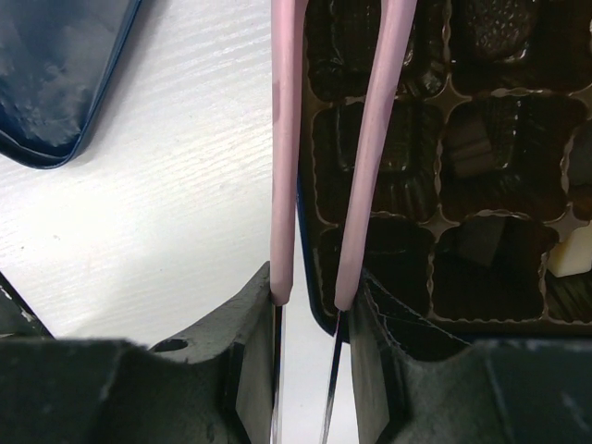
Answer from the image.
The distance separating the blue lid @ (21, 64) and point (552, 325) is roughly 25.3 cm.
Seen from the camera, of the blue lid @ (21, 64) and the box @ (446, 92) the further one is the blue lid.
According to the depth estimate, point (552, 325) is 14.8 cm from the camera.
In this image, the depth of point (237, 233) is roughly 21.3 cm.
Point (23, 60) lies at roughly 18.7 cm from the camera.
